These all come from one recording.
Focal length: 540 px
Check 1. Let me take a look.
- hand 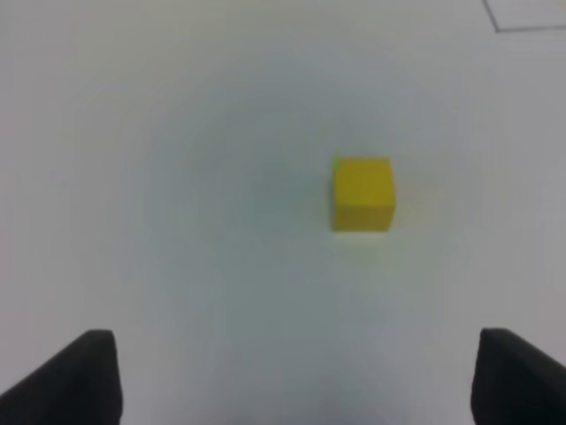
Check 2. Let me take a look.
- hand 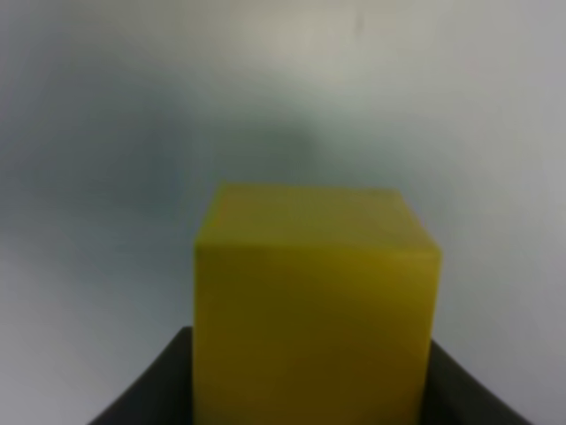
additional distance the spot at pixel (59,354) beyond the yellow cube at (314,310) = 11.2 cm
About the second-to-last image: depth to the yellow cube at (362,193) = 35.4 cm
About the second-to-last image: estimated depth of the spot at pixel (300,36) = 50.2 cm
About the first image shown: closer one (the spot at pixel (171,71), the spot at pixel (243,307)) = The spot at pixel (243,307)
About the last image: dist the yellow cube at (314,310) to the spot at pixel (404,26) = 11.4 cm
